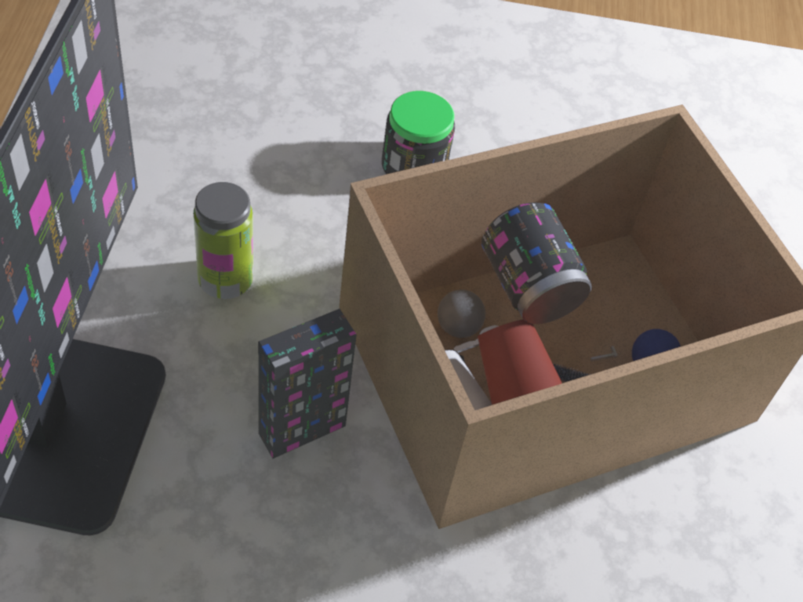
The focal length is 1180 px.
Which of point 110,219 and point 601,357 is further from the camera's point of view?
point 601,357

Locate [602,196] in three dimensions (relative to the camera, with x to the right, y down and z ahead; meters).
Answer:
(0.238, -0.124, 1.401)

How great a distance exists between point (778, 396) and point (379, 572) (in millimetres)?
521

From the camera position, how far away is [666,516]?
1.274m

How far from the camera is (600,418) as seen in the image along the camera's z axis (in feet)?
3.832

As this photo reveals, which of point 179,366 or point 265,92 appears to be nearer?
point 179,366

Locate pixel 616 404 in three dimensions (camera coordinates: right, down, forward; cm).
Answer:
(21.0, 10.2, 115.7)

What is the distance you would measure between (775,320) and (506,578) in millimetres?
375

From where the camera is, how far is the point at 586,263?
146.4 cm

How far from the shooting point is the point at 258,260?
1421 millimetres

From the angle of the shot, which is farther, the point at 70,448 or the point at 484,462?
the point at 70,448

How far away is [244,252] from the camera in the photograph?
52.14 inches

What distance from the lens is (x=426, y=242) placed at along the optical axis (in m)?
1.335

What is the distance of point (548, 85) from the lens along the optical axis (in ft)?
5.408

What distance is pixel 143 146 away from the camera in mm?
1510

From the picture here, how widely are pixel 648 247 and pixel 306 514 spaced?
54.8 centimetres

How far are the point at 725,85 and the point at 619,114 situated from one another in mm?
179
